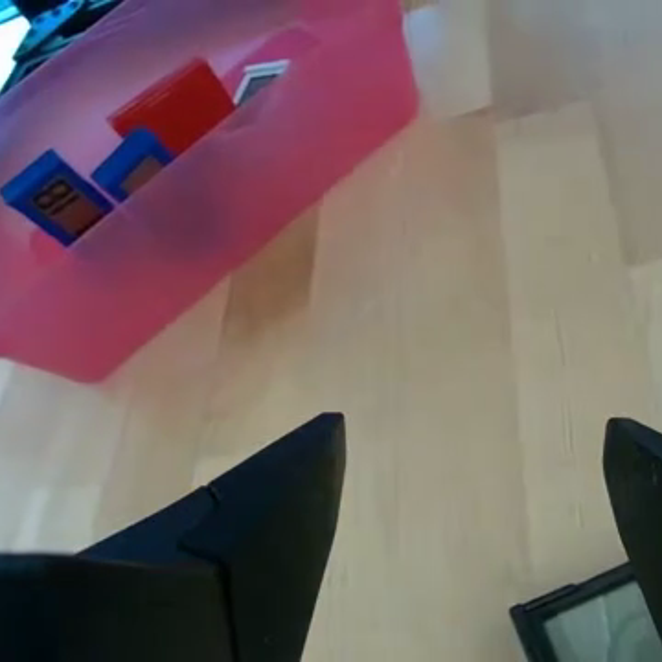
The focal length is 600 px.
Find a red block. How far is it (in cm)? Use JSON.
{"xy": [181, 107], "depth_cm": 32.4}
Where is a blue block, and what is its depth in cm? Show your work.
Pixel: (50, 194)
Edges: (34, 221), (79, 175)
Span in pixels = √((79 - 34)² + (221 - 175)²) = 64 px
Physical span ≈ 3.3 cm
Depth = focal length · physical span / span in pixels = 600 · 3.3 / 64 = 30.9 cm
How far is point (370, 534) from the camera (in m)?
0.21
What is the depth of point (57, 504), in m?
0.27
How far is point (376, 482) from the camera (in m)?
0.22
